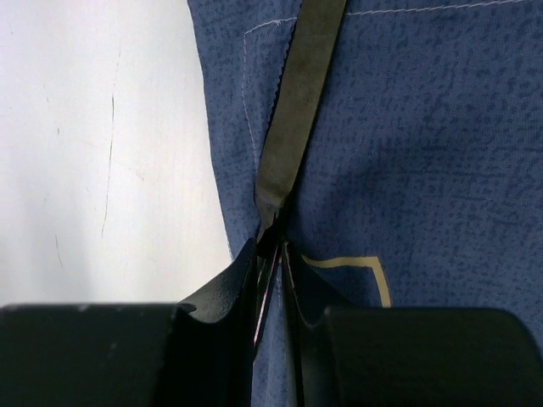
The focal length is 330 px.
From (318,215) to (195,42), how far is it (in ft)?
0.293

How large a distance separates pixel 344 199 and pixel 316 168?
17 millimetres

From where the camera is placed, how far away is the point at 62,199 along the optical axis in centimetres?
22.7

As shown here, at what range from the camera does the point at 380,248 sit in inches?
5.33

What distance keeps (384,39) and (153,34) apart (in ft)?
0.323

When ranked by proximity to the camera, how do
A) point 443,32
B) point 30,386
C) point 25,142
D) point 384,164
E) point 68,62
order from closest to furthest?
1. point 30,386
2. point 443,32
3. point 384,164
4. point 68,62
5. point 25,142

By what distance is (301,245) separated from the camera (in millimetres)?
152

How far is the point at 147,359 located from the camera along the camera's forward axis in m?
0.031

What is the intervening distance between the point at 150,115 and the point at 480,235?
0.500 ft

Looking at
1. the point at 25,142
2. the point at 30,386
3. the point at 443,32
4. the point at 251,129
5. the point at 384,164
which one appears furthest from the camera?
the point at 25,142

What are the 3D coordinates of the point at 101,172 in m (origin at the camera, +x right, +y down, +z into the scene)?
(-0.104, -0.020, 0.197)

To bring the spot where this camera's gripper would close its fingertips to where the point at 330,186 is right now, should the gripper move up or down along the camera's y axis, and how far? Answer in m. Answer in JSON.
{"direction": "up", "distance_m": 0.025}

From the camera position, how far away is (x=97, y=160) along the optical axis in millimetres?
194

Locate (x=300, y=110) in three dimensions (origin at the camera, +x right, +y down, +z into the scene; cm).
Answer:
(1.0, -3.8, 13.2)

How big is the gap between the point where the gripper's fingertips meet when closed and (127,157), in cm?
9.7

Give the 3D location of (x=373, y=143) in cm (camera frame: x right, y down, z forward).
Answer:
(3.6, -2.2, 12.0)

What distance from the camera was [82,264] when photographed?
0.248 meters

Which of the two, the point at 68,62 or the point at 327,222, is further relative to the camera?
the point at 68,62

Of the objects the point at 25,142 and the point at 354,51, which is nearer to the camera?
the point at 354,51

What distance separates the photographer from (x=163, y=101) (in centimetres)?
15.6

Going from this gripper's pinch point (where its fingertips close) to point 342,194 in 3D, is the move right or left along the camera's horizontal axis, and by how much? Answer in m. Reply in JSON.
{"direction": "right", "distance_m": 0.028}

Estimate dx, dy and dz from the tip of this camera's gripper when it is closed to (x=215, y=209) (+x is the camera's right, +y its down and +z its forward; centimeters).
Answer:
(-2.9, -1.5, 1.9)

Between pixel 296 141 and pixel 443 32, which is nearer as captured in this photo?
pixel 443 32

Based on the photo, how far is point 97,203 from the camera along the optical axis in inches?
8.27

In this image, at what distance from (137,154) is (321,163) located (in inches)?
4.06

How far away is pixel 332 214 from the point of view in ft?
0.459
